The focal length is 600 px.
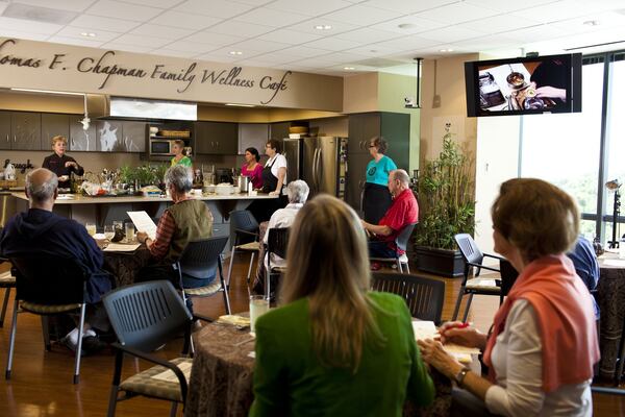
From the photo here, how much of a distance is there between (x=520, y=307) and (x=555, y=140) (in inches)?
280

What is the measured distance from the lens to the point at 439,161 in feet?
27.0

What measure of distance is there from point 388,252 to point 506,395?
3800 mm

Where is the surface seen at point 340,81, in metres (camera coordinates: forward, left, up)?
(10.23, -0.47, 2.15)

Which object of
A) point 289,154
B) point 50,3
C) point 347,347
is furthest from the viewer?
point 289,154

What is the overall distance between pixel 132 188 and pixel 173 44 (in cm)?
195

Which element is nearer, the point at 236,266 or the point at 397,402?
the point at 397,402

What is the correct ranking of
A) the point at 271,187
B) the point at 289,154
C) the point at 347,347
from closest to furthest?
the point at 347,347 < the point at 271,187 < the point at 289,154

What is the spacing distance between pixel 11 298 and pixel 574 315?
18.6 ft

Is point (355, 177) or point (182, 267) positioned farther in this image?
point (355, 177)

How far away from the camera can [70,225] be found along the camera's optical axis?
3809 mm

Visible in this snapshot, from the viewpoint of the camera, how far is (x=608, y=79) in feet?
25.3

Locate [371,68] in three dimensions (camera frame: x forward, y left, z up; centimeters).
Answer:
(927, -91, 216)

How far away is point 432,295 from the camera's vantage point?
3043mm

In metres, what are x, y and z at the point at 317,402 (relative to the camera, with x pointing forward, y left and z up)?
(1.51, -0.01, -0.49)

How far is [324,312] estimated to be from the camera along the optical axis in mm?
1503

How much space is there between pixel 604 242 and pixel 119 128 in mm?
8464

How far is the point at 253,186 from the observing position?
9.17 metres

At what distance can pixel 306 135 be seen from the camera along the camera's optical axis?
1139cm

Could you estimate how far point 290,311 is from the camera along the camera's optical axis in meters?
1.51

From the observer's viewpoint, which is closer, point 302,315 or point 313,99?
point 302,315

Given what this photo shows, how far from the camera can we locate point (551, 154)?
27.2 feet

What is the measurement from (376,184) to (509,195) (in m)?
6.41
